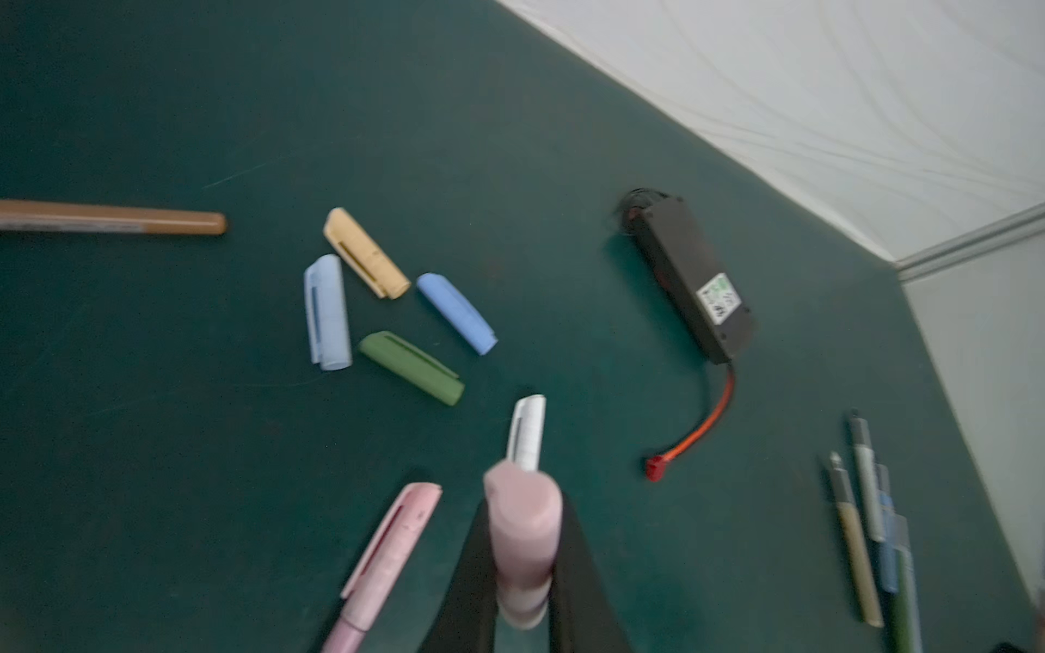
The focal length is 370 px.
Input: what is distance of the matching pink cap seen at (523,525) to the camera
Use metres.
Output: 0.071 metres.
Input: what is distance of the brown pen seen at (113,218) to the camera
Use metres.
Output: 0.164 metres.
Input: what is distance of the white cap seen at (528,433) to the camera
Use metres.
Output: 0.214 metres.
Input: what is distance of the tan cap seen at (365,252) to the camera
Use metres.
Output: 0.209 metres.
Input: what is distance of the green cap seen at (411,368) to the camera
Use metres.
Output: 0.197 metres.
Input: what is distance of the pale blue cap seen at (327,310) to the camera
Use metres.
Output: 0.188 metres.
